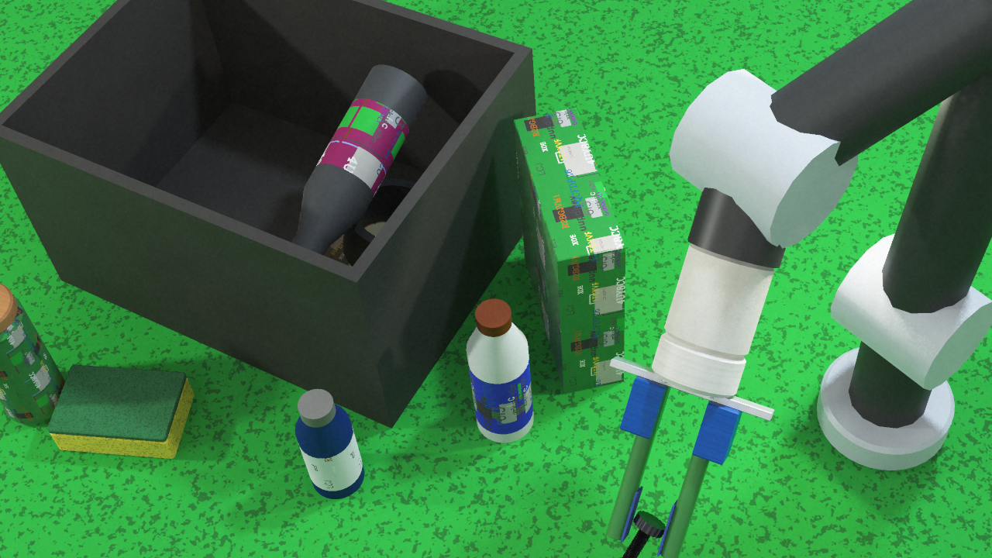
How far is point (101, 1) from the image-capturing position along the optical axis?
1651 mm

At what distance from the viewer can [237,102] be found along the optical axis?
1.519m

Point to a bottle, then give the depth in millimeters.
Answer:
[328,446], 1135 millimeters

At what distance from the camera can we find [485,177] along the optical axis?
1233 mm

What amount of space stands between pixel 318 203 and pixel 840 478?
0.524 metres

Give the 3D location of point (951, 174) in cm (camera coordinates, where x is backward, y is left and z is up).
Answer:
(-94.8, -32.1, 7.3)

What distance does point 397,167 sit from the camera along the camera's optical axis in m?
1.443

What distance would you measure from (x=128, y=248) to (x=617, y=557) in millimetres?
524

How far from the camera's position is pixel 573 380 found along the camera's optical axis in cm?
123.9

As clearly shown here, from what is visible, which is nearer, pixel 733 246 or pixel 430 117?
pixel 733 246

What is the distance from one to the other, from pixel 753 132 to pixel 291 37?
2.059 feet

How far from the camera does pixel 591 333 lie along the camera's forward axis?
1.187m

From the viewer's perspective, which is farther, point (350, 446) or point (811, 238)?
point (811, 238)

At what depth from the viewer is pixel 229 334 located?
1269 millimetres

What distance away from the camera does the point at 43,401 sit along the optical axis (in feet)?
4.100

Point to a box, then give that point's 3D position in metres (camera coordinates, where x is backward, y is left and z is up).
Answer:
(571, 249), at (-1.105, -0.062, 0.025)

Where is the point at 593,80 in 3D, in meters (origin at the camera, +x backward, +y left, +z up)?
(-1.508, -0.109, 0.222)

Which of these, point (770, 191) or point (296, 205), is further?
point (296, 205)

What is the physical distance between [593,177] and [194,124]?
0.530 m
